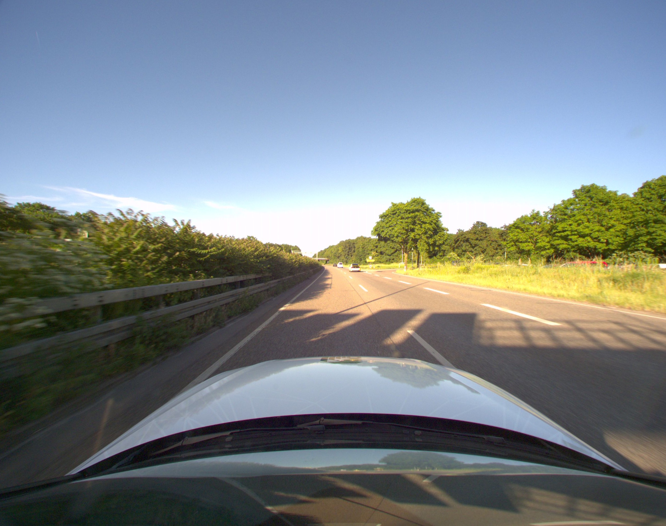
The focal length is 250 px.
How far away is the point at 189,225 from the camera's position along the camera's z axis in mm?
6635

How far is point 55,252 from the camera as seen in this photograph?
8.97 ft

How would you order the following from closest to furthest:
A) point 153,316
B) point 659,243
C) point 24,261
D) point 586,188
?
point 24,261 → point 153,316 → point 659,243 → point 586,188

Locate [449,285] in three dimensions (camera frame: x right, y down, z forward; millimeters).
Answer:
(7336, 1594, 16382)

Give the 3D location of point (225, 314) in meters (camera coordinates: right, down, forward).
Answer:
(-3.04, 1.41, 6.77)

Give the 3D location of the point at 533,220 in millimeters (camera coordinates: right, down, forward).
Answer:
(33796, -7014, 42965)

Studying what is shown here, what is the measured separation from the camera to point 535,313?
24.4 ft

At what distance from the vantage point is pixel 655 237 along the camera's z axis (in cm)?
2729

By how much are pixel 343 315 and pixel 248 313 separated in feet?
10.3

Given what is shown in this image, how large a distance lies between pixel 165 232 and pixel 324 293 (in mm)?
7867

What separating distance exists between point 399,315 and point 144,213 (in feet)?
23.1

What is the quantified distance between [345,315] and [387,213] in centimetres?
3782

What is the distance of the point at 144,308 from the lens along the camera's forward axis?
4586 millimetres

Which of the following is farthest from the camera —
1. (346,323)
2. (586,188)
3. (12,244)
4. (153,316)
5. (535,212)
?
(535,212)

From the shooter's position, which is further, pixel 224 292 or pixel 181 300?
pixel 224 292

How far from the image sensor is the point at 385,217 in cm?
4380

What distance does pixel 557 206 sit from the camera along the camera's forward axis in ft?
131

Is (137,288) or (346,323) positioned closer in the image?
(137,288)

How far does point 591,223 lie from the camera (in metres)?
34.5

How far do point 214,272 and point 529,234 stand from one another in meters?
51.1

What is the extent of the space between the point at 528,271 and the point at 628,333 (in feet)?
50.0

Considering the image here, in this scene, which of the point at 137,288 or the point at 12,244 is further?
the point at 137,288

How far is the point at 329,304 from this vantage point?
934 cm
